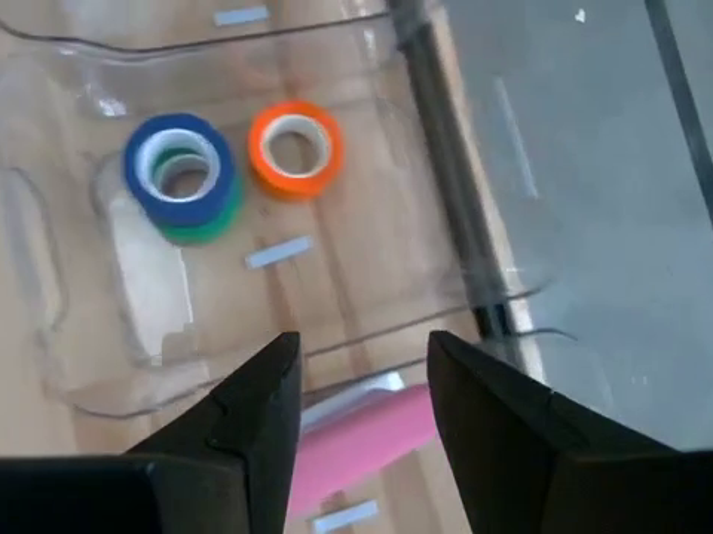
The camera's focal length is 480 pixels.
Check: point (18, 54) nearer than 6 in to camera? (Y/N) N
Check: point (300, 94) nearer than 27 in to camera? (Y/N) Y
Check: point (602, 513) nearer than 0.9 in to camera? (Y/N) N
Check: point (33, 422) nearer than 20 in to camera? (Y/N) Y
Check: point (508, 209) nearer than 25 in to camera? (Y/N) Y
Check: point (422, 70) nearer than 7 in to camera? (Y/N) N
